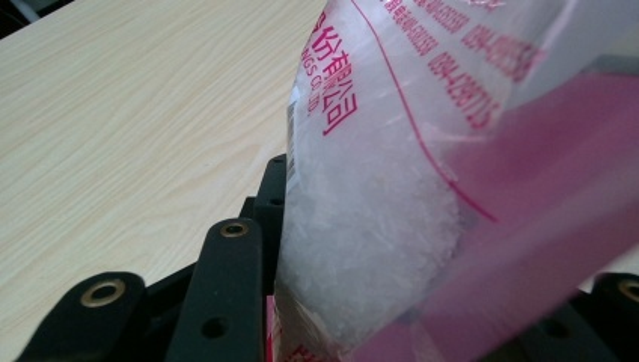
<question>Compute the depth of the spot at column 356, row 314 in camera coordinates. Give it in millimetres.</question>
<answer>69</answer>
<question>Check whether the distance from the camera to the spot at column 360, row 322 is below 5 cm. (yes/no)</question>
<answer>No.</answer>
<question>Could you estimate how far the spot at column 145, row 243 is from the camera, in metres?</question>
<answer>0.190</answer>
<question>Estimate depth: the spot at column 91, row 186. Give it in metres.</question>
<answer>0.220</answer>
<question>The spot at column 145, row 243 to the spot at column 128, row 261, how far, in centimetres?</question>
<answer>1.3</answer>
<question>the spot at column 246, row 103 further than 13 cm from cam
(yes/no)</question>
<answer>Yes.</answer>
